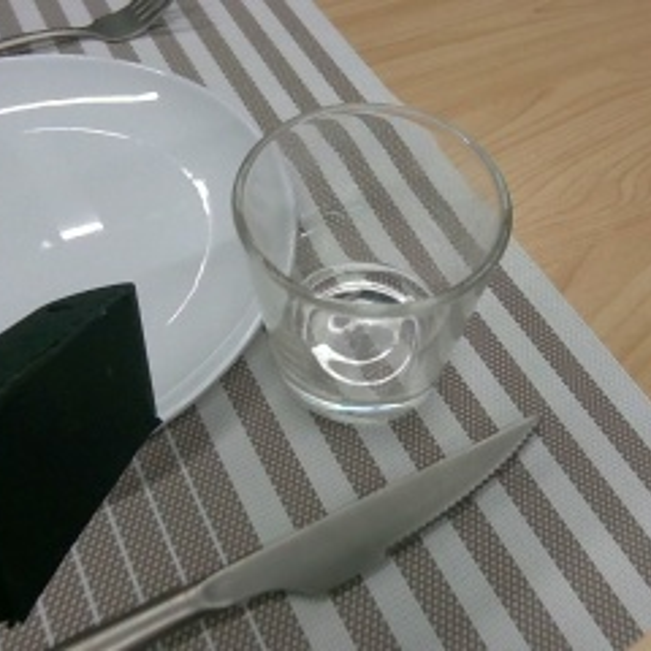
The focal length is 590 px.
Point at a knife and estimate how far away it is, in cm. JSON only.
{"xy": [343, 546], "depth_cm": 18.5}
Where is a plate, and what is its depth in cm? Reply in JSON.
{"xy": [33, 169], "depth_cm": 25.0}
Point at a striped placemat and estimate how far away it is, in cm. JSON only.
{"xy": [606, 527], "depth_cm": 20.2}
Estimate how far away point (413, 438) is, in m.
0.211
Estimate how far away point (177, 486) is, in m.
0.194
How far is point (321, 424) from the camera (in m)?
0.210
